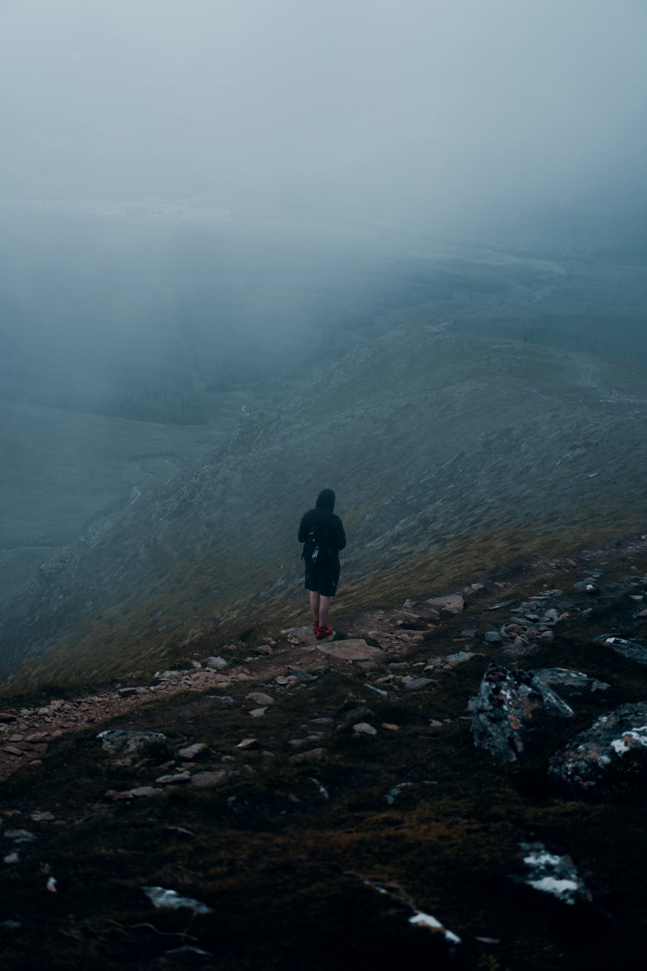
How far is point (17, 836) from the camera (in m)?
7.82
